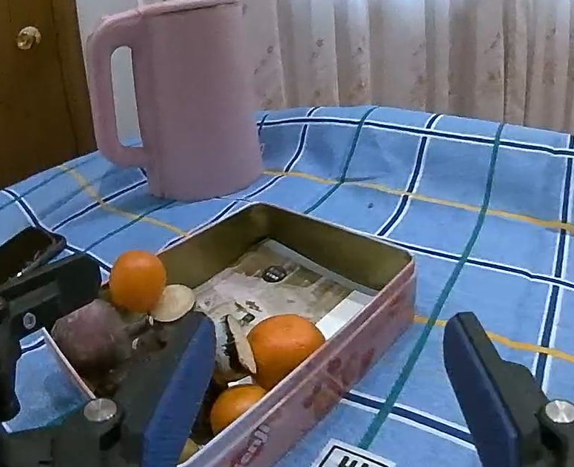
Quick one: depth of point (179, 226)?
43.7 cm
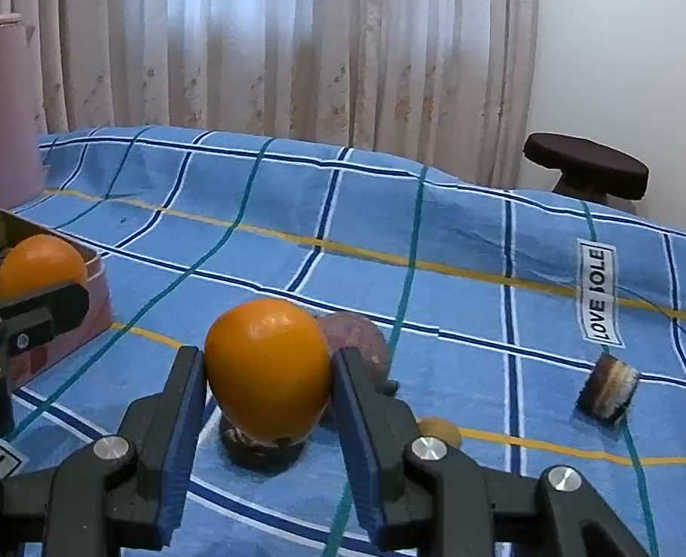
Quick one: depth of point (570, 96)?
212.9 cm
